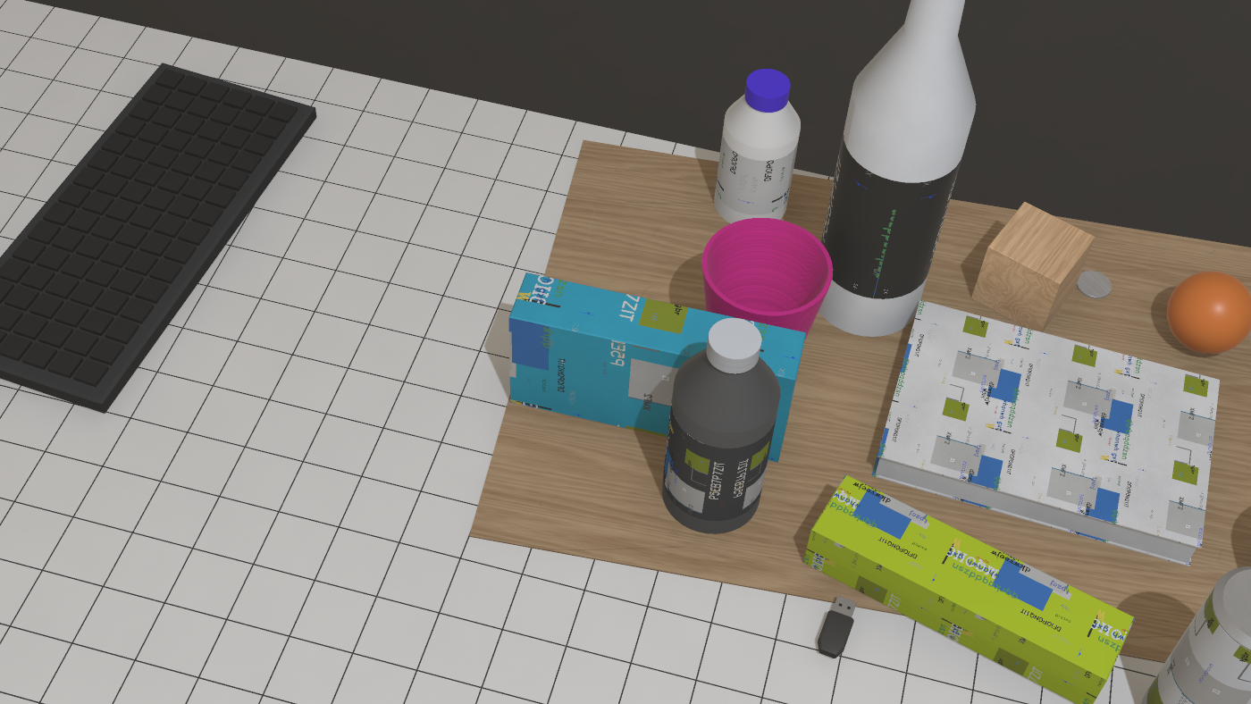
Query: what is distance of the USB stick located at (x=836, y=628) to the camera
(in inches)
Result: 37.6
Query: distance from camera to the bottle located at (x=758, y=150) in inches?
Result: 43.5
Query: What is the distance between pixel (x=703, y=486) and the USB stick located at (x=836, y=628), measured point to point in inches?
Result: 4.5
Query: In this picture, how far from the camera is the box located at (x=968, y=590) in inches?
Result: 36.9
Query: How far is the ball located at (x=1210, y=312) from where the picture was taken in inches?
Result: 42.1
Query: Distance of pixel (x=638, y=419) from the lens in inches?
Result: 40.8
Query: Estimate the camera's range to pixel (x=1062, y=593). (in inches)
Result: 37.0
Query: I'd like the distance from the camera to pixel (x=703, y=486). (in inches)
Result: 37.9
